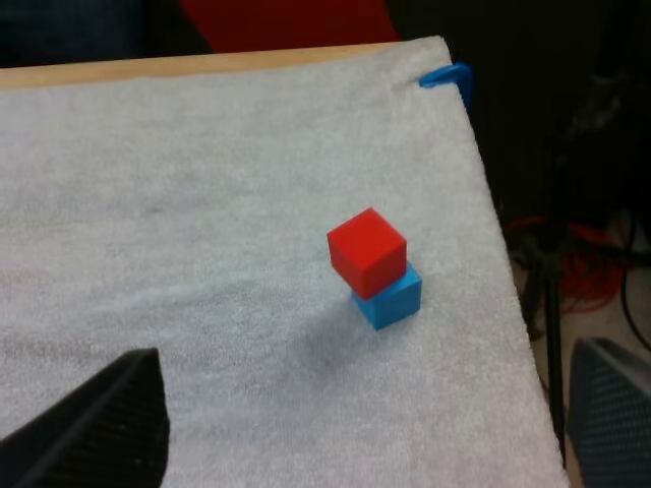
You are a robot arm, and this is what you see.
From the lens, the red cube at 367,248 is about 39.0cm away.
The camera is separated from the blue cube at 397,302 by 42.1cm.
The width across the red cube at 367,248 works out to 5.0cm.
